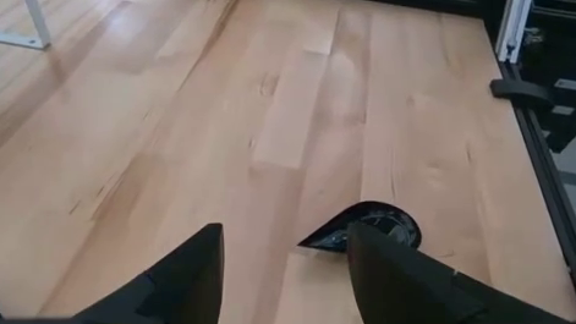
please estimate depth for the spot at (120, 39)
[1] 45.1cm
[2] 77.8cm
1
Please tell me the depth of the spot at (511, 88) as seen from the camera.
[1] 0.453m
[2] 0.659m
1
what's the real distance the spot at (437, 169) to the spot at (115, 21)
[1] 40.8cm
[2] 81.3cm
1
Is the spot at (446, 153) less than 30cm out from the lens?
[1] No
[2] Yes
1
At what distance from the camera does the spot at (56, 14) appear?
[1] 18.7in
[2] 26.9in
1
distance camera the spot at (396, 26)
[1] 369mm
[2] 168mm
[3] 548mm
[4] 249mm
3
